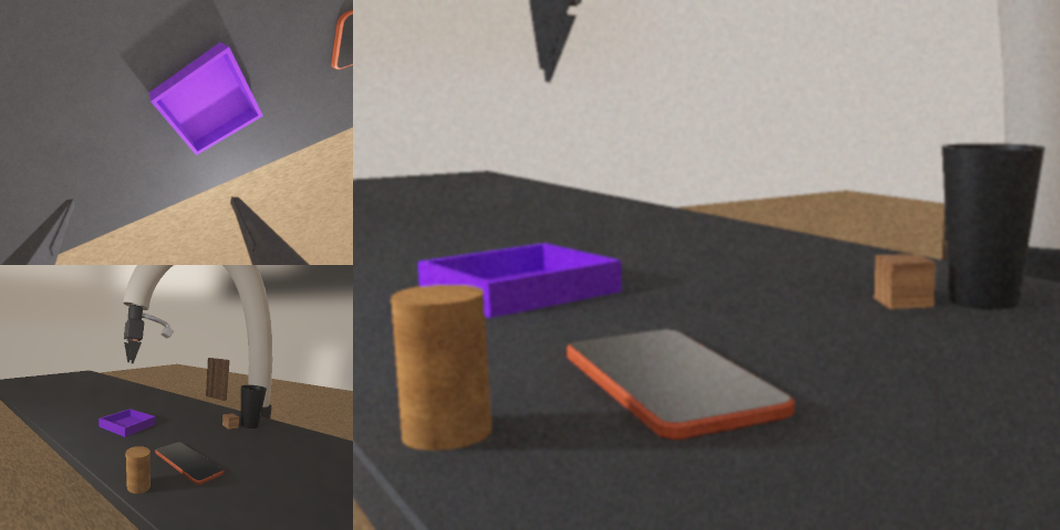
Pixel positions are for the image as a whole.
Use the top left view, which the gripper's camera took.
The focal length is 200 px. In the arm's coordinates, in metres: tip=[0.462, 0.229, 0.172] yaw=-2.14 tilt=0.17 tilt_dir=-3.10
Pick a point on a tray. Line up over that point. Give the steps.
Tray: pixel (207, 100)
Spot straight below the gripper: (138, 89)
Error right in the image: about 0.092 m
Error up in the image: about -0.019 m
Image right, in the arm's axes = (cos(yaw), sin(yaw)) = (cos(-2.14), sin(-2.14)) = (-0.539, -0.842)
Image up, in the arm's axes = (-sin(yaw), cos(yaw)) = (0.842, -0.539)
Move = error right * image right + error up * image up = 0.092 * (-0.539, -0.842) + (-0.019) * (0.842, -0.539) = (-0.066, -0.067) m
Target = tip + move = (0.462, 0.229) + (-0.066, -0.067) = (0.396, 0.162) m
Length of the move = sqrt((-0.066)^2 + (-0.067)^2) = 0.094 m
Lined up to begin with (within 0.02 m)? 0.094 >= 0.02, so no
